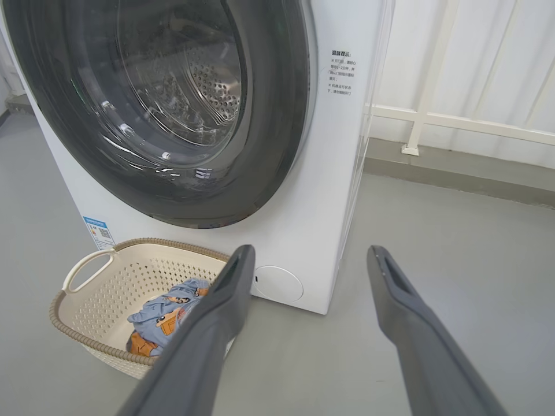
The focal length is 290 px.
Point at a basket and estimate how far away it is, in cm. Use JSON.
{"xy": [151, 263], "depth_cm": 58.9}
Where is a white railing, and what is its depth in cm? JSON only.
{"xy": [418, 116], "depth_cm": 106.5}
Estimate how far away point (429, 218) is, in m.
0.925
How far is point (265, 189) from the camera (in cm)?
38.4
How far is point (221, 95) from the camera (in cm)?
43.2
